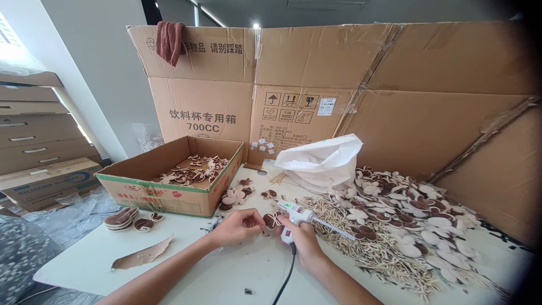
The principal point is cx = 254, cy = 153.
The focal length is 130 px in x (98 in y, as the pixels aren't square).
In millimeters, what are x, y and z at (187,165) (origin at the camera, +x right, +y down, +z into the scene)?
(-327, 80, 657)

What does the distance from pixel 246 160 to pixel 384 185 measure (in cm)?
63.8

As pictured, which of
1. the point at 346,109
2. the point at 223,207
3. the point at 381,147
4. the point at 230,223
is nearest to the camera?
the point at 230,223

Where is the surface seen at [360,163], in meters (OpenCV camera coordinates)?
(0.523, 0.073, 0.659)

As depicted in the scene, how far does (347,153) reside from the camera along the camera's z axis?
38.9cm

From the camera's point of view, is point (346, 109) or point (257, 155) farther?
point (257, 155)

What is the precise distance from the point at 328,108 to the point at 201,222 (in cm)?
68.2

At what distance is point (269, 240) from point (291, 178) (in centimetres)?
35.5

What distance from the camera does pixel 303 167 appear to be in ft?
1.629

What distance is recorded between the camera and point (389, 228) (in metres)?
0.423

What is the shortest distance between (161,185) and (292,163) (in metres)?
0.449

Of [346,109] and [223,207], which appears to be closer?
[223,207]

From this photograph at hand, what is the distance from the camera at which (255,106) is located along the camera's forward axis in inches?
23.20

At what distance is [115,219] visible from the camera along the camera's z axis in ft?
1.156

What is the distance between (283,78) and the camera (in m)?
0.501

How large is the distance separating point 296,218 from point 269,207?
136 millimetres

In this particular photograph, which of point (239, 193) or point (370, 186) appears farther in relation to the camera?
point (370, 186)

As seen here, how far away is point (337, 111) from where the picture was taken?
1.729ft

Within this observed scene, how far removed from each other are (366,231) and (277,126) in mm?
553

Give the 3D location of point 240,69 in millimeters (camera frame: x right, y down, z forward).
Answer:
(-51, -418, 508)

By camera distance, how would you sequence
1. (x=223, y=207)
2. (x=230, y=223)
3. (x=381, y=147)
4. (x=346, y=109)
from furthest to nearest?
(x=381, y=147) → (x=346, y=109) → (x=223, y=207) → (x=230, y=223)

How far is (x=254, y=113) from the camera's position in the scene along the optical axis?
60.8cm

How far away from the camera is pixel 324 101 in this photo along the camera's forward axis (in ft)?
1.692
